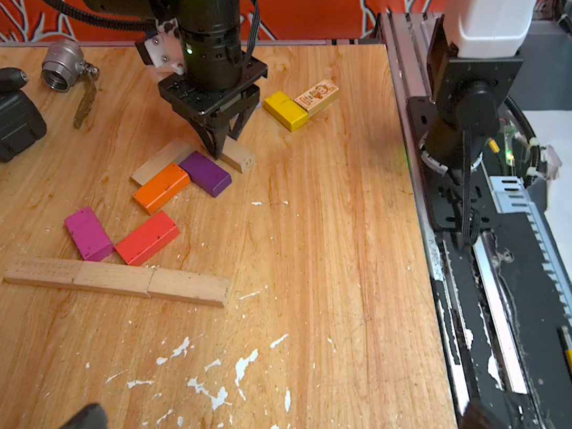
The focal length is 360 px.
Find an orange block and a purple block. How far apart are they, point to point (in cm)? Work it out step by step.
Orange block: at (169, 182), depth ≈ 41.4 cm
Purple block: at (208, 175), depth ≈ 41.7 cm
Difference across the image ≈ 4.6 cm
Depth difference = 41.7 - 41.4 = 0.3 cm
Total distance = √(difference across the image² + depth difference²) = √(4.6² + 0.3²) = 4.6 cm
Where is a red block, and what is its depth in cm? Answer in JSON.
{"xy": [159, 230], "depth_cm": 37.8}
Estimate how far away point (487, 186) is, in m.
0.411
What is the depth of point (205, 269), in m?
0.369
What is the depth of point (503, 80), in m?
0.324
